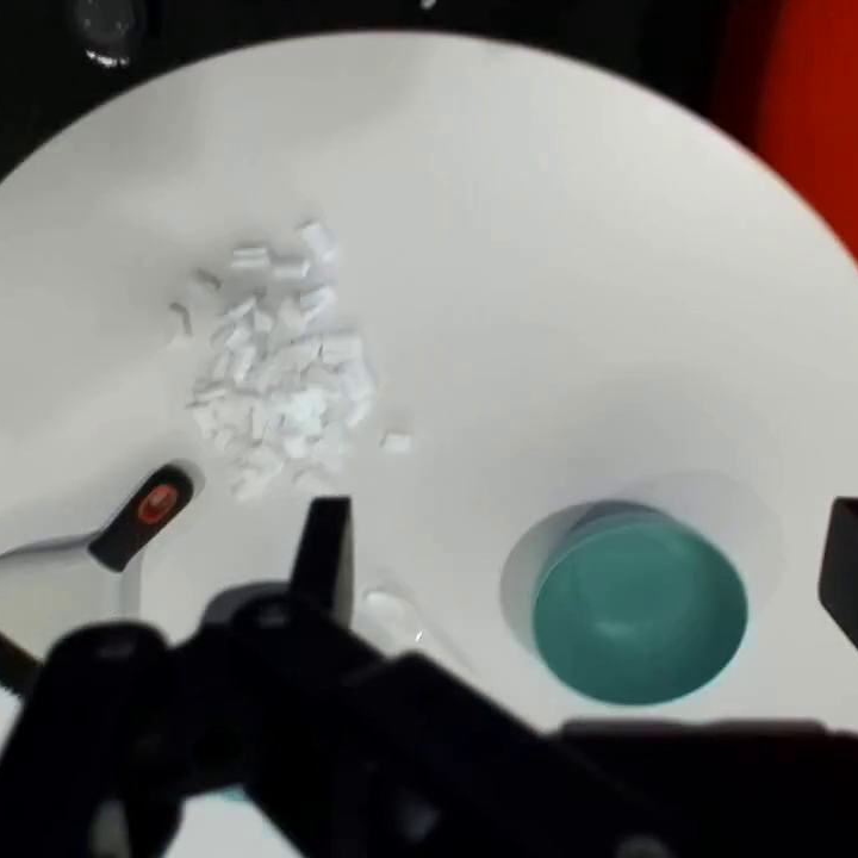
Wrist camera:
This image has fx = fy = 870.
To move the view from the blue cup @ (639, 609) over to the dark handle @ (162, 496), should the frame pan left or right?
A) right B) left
B
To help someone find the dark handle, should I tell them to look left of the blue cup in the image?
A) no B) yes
B
